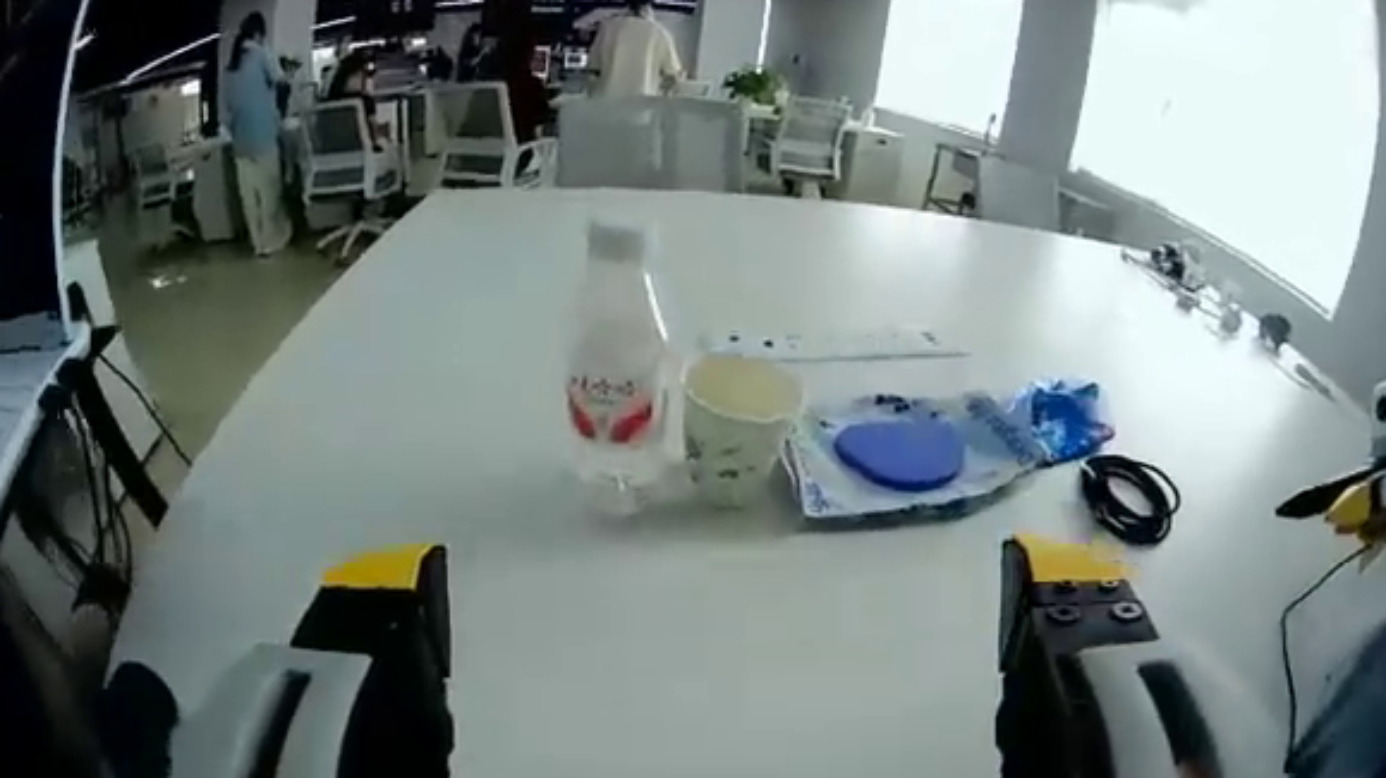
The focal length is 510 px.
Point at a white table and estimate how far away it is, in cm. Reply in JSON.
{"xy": [733, 740], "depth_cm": 17.2}
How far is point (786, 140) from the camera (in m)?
3.178
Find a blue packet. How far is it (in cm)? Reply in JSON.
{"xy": [1056, 415], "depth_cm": 40.4}
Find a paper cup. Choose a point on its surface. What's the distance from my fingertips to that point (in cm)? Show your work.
Where the fingertips would meet: at (716, 523), depth ≈ 12.4 cm
Paper cup: at (738, 424), depth ≈ 26.6 cm
Forward = object depth - fingertip depth = 26.6 - 12.4 = 14.2 cm
Right of the fingertips ≈ 0.9 cm
Down from the fingertips ≈ 0.1 cm
Straight-line distance = √(forward² + right² + down²) = √(14.2² + 0.9² + 0.1²) = 14.2 cm
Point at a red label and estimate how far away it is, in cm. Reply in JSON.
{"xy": [630, 415], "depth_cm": 25.6}
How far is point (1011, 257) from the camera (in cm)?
91.6
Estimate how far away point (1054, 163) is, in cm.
237.6
